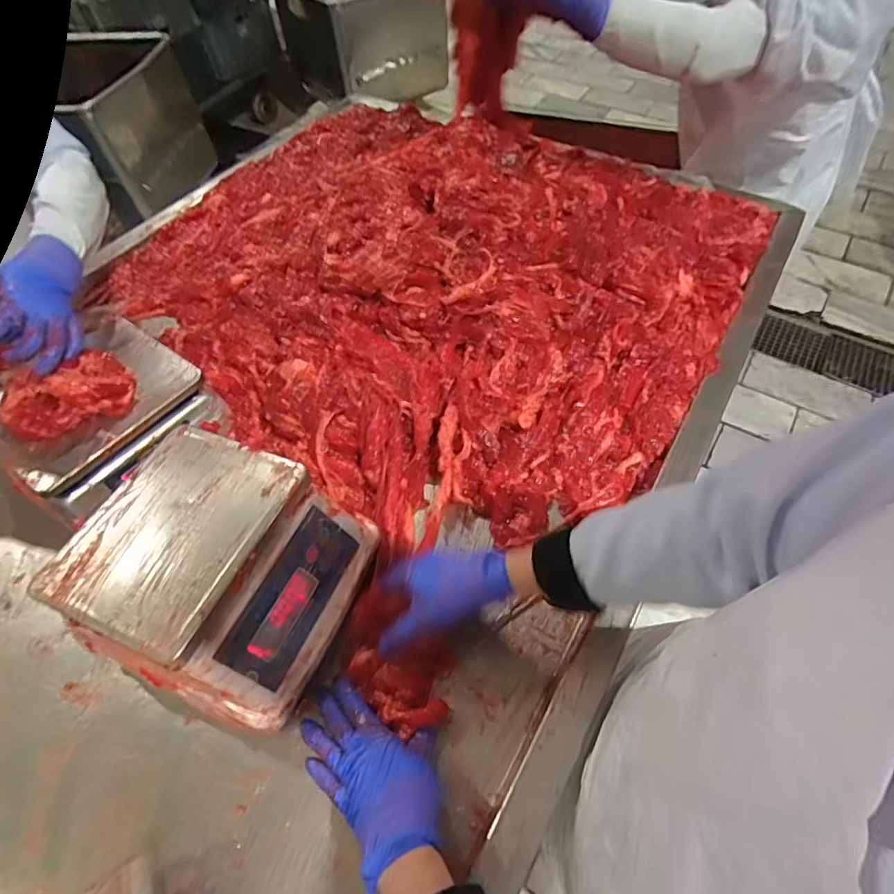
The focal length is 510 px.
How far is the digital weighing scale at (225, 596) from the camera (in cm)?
51.1
